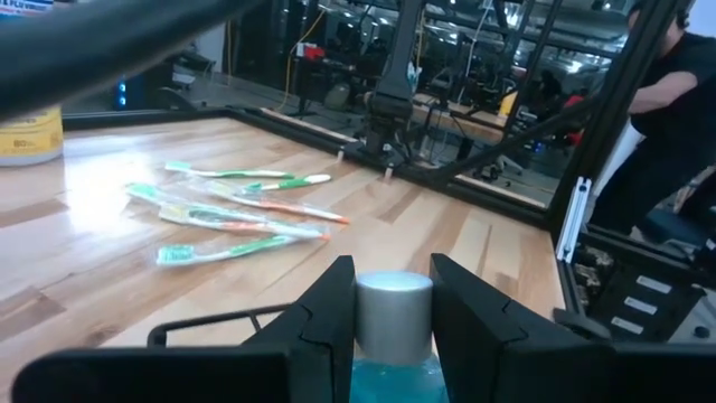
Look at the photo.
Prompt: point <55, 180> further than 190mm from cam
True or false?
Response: true

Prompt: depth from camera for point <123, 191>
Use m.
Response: 0.421m

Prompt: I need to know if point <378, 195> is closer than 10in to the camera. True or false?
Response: false

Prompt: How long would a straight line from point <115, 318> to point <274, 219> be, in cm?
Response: 21.0cm

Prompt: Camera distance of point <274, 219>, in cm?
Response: 44.4cm

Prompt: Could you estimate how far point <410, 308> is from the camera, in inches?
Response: 3.4in

